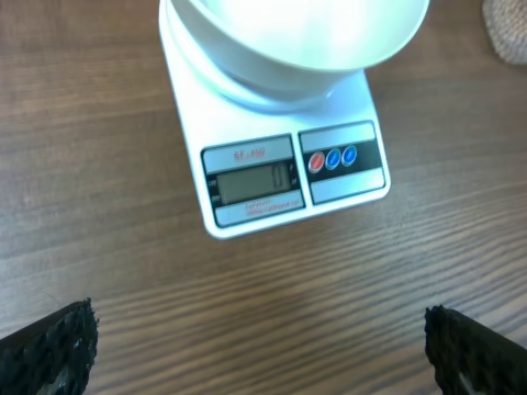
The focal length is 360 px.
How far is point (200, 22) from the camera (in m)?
0.17
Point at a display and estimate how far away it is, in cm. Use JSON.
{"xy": [245, 184], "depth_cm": 24.6}
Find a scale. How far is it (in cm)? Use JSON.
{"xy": [287, 157], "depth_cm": 25.8}
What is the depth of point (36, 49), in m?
0.24
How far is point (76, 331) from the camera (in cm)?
8.6
